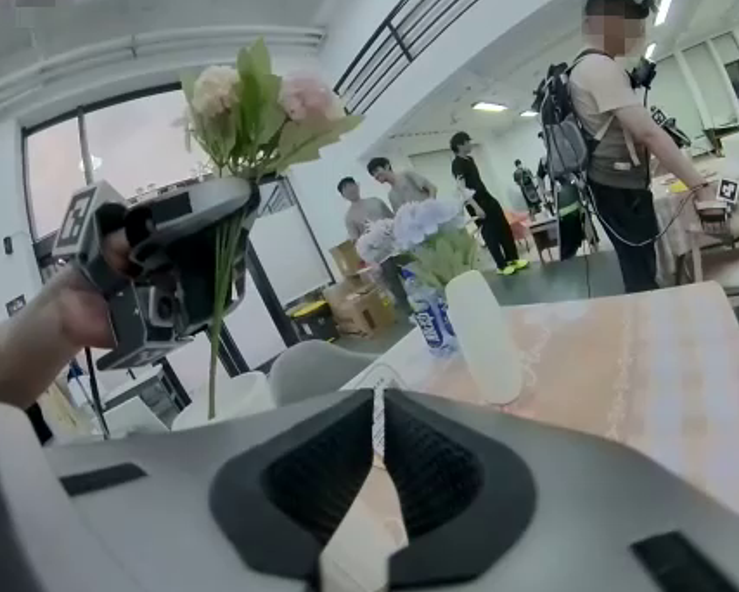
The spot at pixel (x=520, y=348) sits 45 centimetres from the camera.
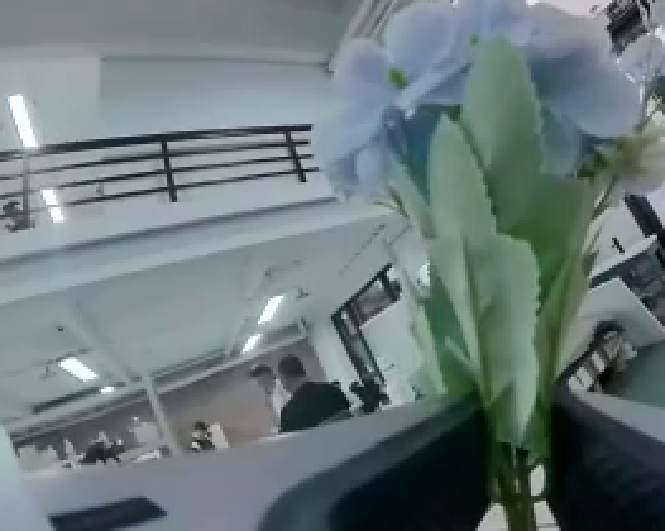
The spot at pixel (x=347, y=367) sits 782 centimetres from the camera.
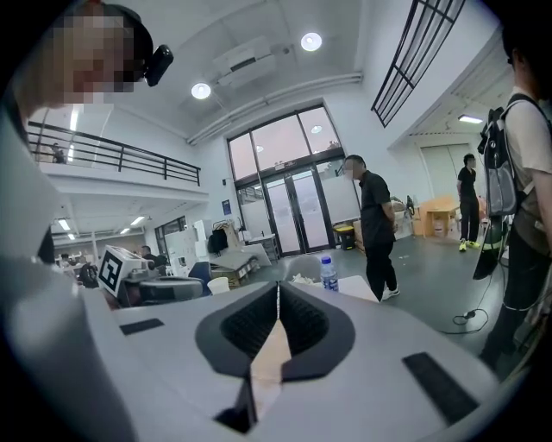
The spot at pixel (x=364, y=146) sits 289 centimetres from the camera.
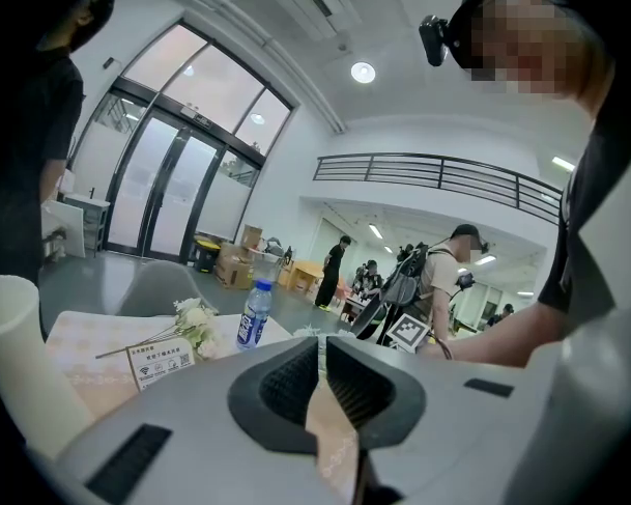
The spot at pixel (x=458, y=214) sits 197 centimetres from the camera.
